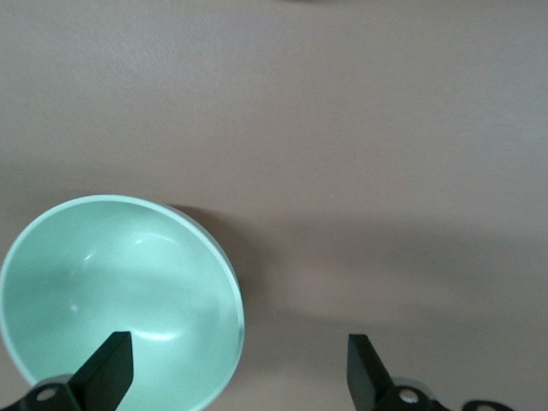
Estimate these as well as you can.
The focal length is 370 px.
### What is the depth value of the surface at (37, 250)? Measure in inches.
about 8.0 in

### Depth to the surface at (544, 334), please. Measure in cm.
about 23.9 cm

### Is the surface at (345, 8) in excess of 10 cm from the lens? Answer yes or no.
yes

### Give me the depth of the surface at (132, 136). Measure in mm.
about 228 mm

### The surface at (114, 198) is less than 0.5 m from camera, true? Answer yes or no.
yes

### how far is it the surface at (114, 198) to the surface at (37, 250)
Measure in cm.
about 6.4 cm

